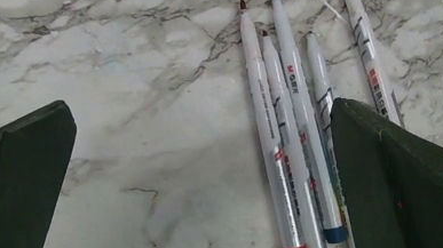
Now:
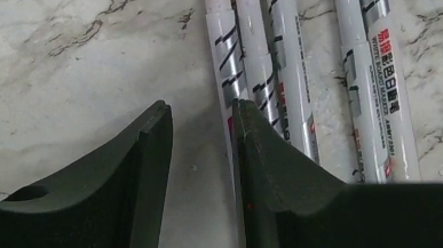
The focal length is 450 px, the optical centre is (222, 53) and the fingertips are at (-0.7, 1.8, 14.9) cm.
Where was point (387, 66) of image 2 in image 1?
[377, 93]
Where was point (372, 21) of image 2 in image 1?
[365, 63]
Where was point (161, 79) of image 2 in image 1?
[244, 104]
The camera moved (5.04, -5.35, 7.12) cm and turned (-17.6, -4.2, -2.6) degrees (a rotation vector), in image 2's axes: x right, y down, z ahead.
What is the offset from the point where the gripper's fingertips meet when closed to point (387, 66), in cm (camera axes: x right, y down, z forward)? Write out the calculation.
In image 1: (377, 93)
Lens distortion: small
With the camera's turn undone = (377, 93) rotated by (17.6, 4.2, 2.6) degrees = (419, -40)
Disparity in y = -40 - 66 = -106 px
Pixels from centre = -40 - 53 = -93 px
Depth = (focal length × move down - pixels from centre × move ahead) / disparity = (450 × (-5.35) - (-93) × 7.12) / (-106) = (-2407.5 - (-662.16)) / (-106) = -1745.34 / (-106) = 16.5 cm
Right of the camera = (x - centre x) × depth / focal length = (387 - 222) × 16.5 / 450 = 6.0 cm
Down from the camera = (y - centre y) × depth / focal length = (66 - 53) × 16.5 / 450 = 0.5 cm
Offset = (right, down, depth) - fingertips = (6.0, 0.5, 16.5) - (-0.7, 1.8, 14.9) = (6.7, -1.3, 1.6) cm
If I closed now, would that point be between the fingertips? no
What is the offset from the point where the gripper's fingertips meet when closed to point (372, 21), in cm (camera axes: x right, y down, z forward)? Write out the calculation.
In image 1: (365, 63)
Lens distortion: small
With the camera's turn undone = (365, 63) rotated by (17.6, 4.2, 2.6) degrees = (412, -73)
Disparity in y = -73 - 21 = -94 px
Pixels from centre = -73 - 53 = -126 px
Depth = (focal length × move down - pixels from centre × move ahead) / disparity = (450 × (-5.35) - (-126) × 7.12) / (-94) = (-2407.5 - (-897.12)) / (-94) = -1510.38 / (-94) = 16.1 cm
Right of the camera = (x - centre x) × depth / focal length = (372 - 222) × 16.1 / 450 = 5.4 cm
Down from the camera = (y - centre y) × depth / focal length = (21 - 53) × 16.1 / 450 = -1.1 cm
Offset = (right, down, depth) - fingertips = (5.4, -1.1, 16.1) - (-0.7, 1.8, 14.9) = (6.1, -2.9, 1.2) cm
If I closed now, would that point be between the fingertips? no
